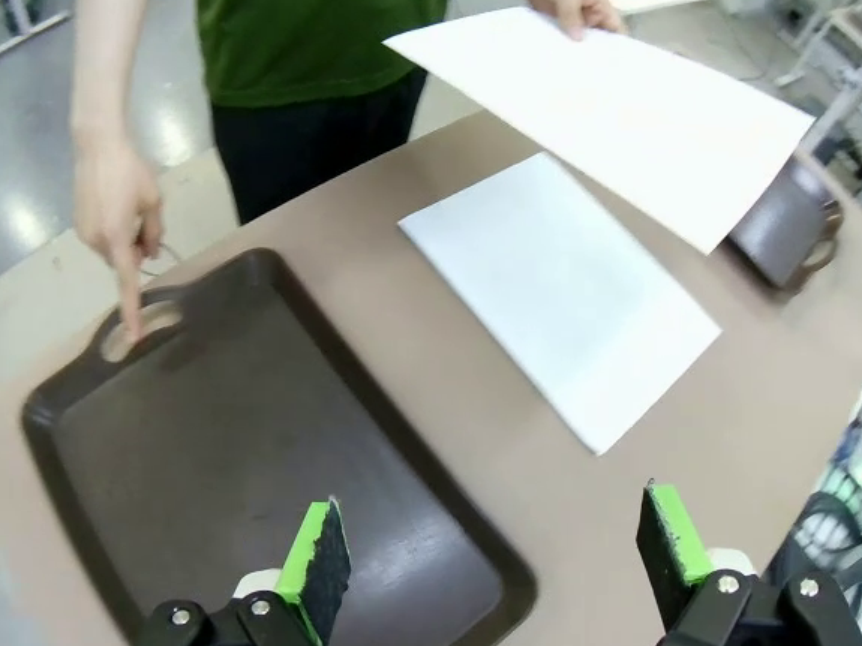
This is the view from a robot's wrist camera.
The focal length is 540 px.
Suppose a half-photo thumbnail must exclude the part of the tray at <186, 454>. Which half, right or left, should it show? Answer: right
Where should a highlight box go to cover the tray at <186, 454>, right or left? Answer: left
